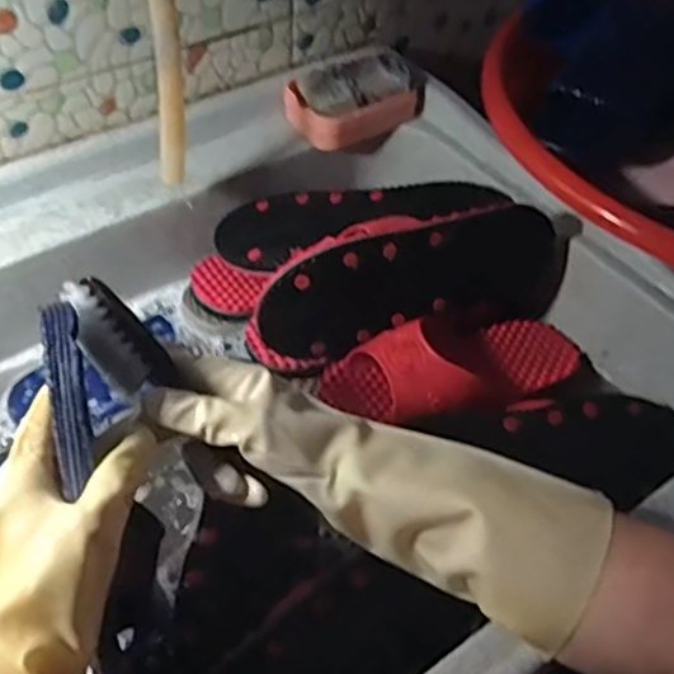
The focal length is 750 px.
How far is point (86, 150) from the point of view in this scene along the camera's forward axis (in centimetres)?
66.9

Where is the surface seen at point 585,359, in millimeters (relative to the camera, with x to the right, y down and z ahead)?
(228, 21, 688)

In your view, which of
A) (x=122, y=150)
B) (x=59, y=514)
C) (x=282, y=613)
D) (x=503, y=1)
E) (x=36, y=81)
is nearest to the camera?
(x=59, y=514)

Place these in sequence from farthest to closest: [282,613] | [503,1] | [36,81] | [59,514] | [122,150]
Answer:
[503,1]
[122,150]
[36,81]
[282,613]
[59,514]

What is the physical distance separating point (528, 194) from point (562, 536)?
379 mm

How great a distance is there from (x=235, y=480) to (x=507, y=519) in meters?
0.158

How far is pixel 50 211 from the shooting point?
647 millimetres

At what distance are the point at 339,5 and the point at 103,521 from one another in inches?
22.88

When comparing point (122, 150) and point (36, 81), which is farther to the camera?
point (122, 150)

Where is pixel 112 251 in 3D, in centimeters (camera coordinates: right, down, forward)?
(-20.2, -7.6, 66.7)

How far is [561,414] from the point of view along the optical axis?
599 mm

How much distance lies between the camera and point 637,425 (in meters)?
0.617

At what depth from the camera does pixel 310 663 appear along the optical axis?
48.1cm

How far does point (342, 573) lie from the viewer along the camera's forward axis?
0.500 meters

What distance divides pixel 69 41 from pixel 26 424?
349mm

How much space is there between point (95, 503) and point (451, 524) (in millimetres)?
189

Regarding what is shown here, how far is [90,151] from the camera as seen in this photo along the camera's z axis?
0.671 metres

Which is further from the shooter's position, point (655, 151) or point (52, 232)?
point (655, 151)

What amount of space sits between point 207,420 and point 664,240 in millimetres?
410

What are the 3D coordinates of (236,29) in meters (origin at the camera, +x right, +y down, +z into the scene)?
(-0.094, -0.287, 0.694)

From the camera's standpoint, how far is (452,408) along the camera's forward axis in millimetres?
578

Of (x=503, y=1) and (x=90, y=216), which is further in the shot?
(x=503, y=1)

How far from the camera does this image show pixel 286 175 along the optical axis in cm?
70.0
